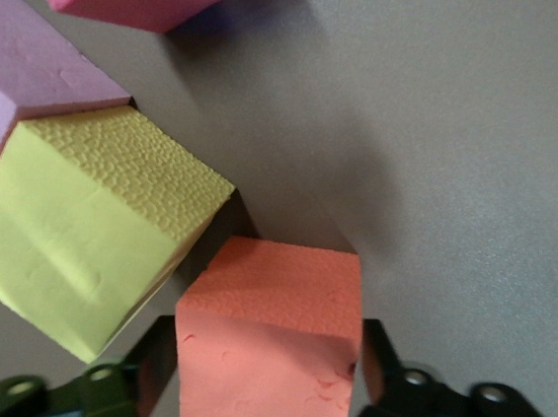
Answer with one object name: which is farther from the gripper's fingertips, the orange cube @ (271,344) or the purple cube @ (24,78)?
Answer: the purple cube
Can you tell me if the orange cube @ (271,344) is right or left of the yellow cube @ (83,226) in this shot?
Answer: right
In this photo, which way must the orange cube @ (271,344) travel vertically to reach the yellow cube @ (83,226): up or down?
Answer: up
